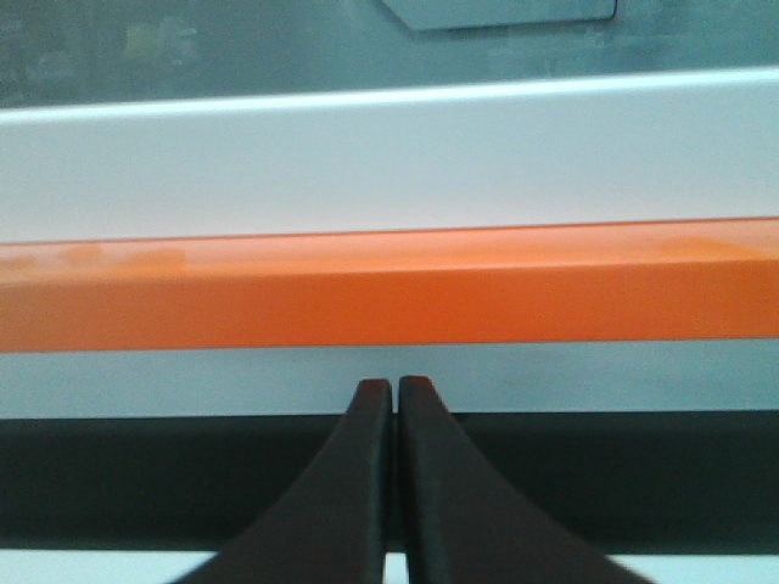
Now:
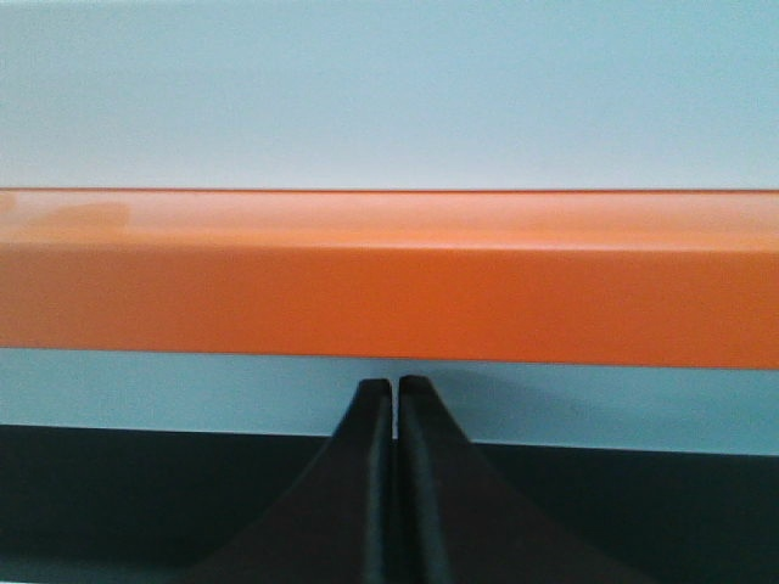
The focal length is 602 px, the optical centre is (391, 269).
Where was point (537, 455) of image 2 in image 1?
[485, 420]
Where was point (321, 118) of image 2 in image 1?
[316, 186]
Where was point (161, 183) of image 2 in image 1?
[206, 233]
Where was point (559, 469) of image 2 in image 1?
[501, 429]
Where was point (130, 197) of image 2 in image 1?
[185, 244]
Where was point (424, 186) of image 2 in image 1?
[387, 228]
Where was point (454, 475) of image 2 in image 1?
on the gripper
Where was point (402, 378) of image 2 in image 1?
on the gripper
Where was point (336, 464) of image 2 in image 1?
on the gripper
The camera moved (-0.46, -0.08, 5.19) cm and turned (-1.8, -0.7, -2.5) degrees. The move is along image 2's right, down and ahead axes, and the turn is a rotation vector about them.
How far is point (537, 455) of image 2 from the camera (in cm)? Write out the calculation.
Same point in image 1: (485, 420)
Lens distortion: small
Without the rotation = (485, 420) rotated by (1.8, 0.7, 2.5) degrees = (486, 404)
Shift in x = 486 - 537 = -51 px
Pixels from centre = 486 - 391 = 95 px
Depth = (focal length × move right - pixels from centre × move ahead) / shift = (602 × (-0.46) - 95 × 5.19) / (-51) = (-276.92 - 493.05) / (-51) = -769.97 / (-51) = 15.1 cm
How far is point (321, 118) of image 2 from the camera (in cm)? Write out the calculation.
Same point in image 1: (316, 186)
Lens distortion: small
Without the rotation = (316, 186) rotated by (1.8, 0.7, 2.5) degrees = (327, 164)
Shift in y = 164 - 118 = 46 px
Pixels from centre = 164 - 269 = -105 px
Depth = (focal length × move down - pixels from centre × move ahead) / shift = (602 × (-0.08) - (-105) × 5.19) / 46 = (-48.16 - (-544.95)) / 46 = 496.79 / 46 = 10.8 cm
